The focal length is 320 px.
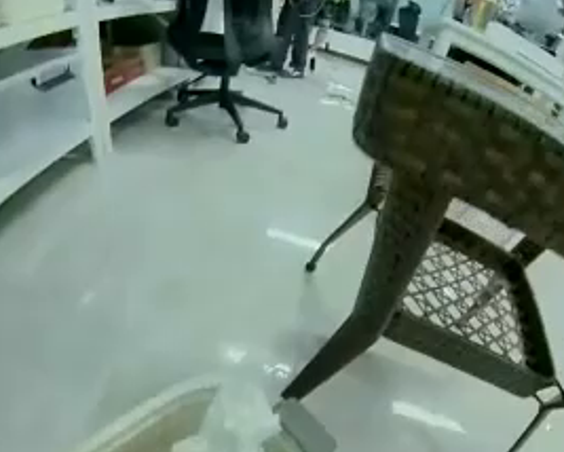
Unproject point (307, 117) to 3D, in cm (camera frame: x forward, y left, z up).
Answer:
(216.7, -16.8, 70.5)

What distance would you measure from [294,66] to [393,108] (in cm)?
316.3

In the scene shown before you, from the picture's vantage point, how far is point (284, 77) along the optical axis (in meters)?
2.978

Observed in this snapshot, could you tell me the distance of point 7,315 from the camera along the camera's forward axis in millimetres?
626

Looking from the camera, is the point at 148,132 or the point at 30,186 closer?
the point at 30,186

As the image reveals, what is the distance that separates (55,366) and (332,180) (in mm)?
1316

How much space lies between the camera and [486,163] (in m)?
0.196

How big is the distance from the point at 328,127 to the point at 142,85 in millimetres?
1098

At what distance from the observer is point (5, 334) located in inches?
23.04

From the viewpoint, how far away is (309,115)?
222.0cm

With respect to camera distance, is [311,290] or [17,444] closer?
[17,444]

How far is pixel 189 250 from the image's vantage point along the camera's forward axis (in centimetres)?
95.3

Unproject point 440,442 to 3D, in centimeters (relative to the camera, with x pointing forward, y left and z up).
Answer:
(64.4, -42.2, -50.1)

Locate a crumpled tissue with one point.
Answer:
(229,442)

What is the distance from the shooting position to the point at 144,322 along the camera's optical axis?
718 mm

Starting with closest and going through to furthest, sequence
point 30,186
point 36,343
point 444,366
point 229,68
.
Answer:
point 36,343 < point 444,366 < point 30,186 < point 229,68

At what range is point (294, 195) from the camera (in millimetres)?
1341

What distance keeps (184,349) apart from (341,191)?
1019 millimetres
